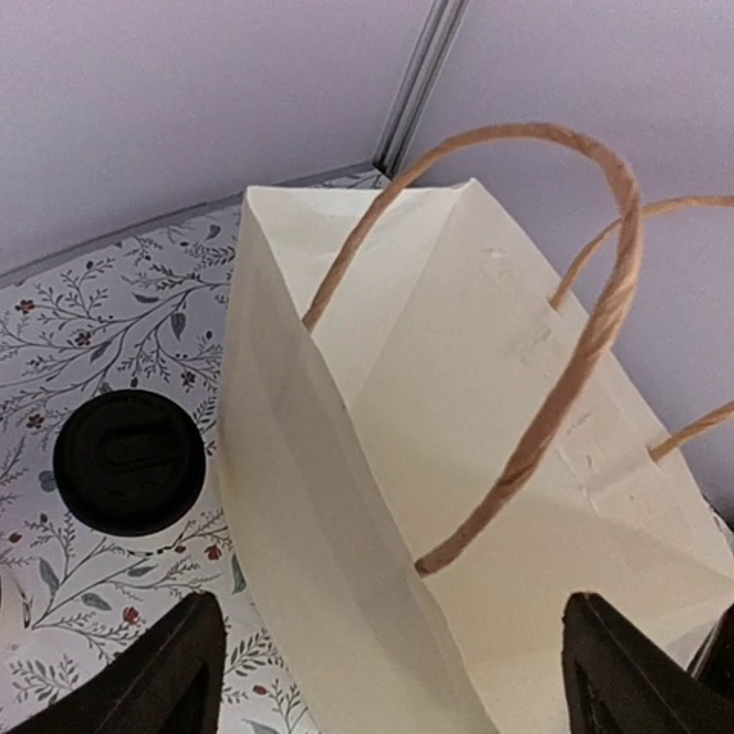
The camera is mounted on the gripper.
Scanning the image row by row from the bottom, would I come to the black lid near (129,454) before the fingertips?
No
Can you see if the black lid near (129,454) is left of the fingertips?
Yes
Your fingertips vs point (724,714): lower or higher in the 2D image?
Higher
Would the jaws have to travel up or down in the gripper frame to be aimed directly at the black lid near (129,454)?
Down
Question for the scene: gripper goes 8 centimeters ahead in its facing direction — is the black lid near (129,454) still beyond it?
Yes
